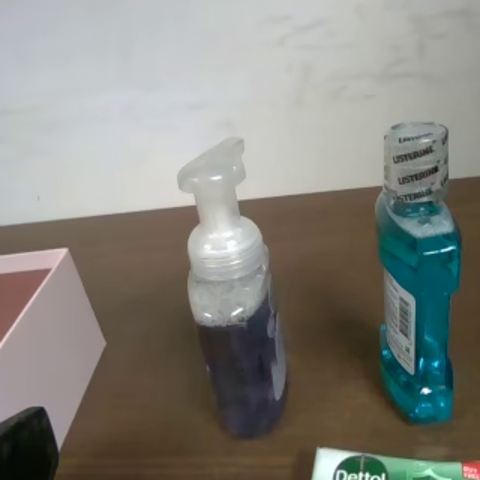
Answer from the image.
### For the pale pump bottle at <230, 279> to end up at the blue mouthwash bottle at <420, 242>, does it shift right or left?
right

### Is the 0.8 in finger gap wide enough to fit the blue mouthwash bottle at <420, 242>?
no

